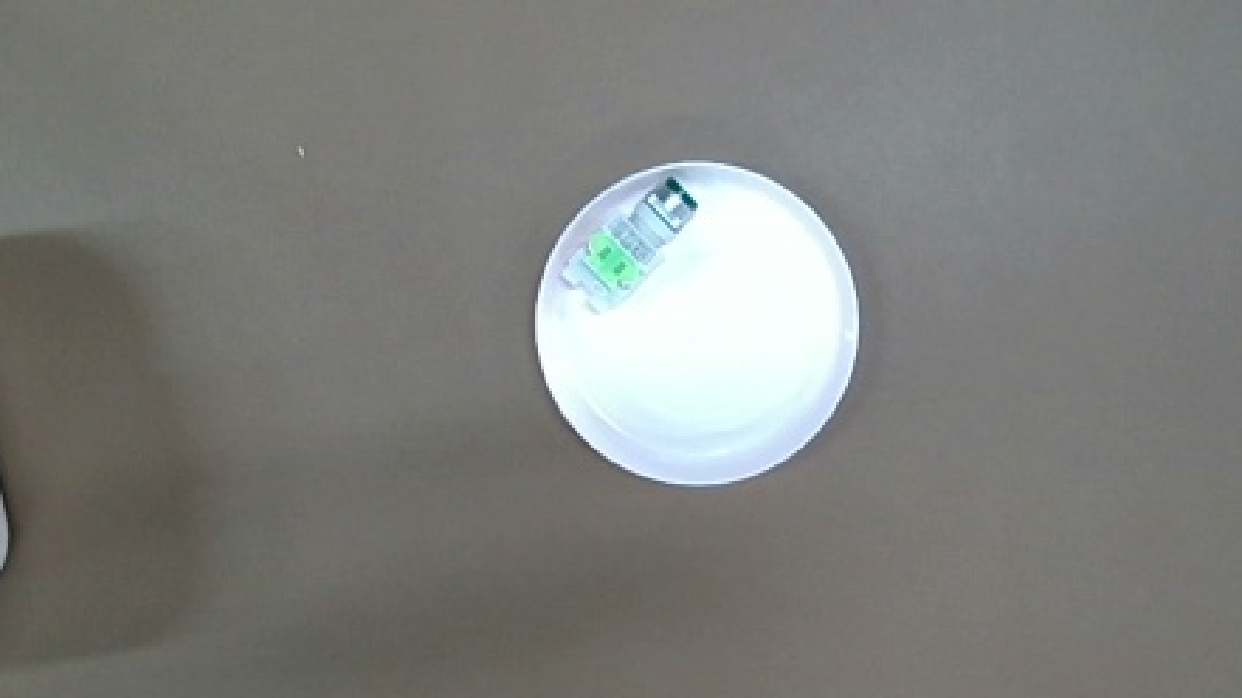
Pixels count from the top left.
### In terms of width, is the pink plate @ [728, 409] larger than 9.5 cm?
A. Yes
B. No
A

### To reach the small green-and-silver component, which vertical direction in the picture must the pink plate @ [728, 409] travel?
A. down
B. up
B

